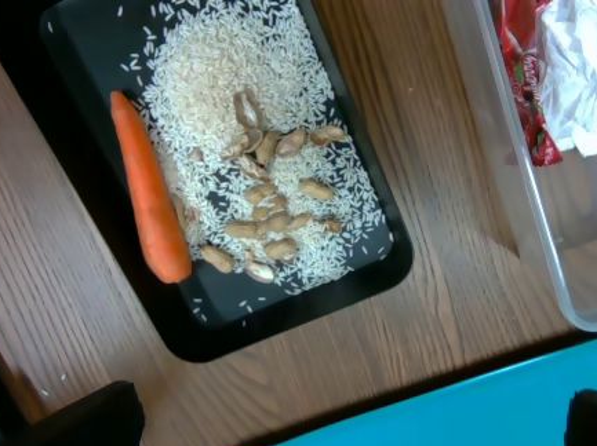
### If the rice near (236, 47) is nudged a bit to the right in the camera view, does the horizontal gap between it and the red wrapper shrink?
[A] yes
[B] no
A

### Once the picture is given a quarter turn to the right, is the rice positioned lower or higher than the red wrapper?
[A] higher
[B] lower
A

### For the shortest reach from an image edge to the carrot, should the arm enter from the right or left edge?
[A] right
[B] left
B

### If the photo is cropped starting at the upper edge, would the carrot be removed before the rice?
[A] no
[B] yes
A

